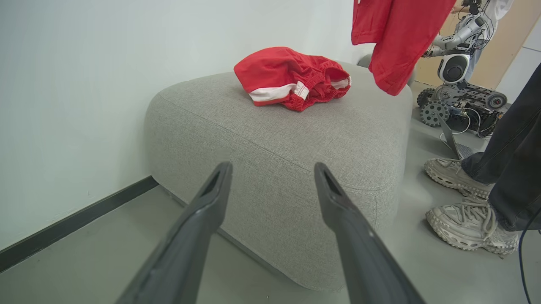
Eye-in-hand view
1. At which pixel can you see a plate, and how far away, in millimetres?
No plate in this image.
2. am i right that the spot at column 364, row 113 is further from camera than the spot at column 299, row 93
Yes.
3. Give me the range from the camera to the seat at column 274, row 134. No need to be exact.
349mm.
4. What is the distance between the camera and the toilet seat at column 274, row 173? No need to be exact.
No toilet seat visible.
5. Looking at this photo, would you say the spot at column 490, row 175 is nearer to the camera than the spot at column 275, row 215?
No.
